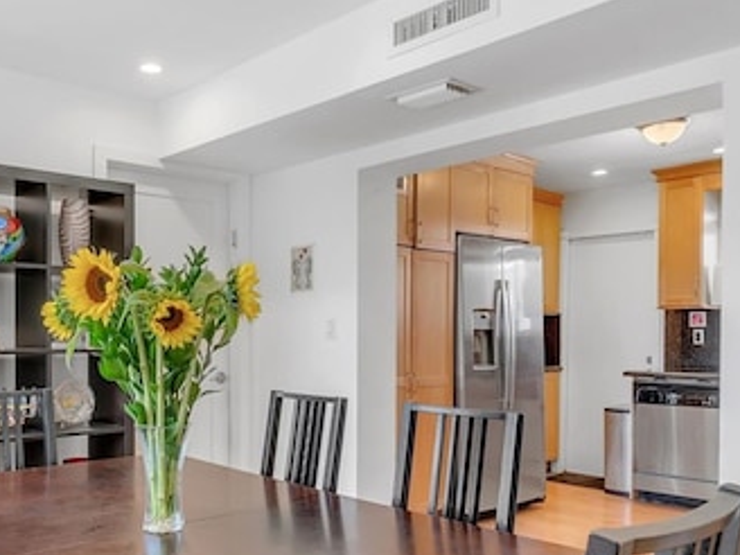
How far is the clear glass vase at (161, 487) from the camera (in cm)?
161.7
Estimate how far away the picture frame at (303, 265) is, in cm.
420.9
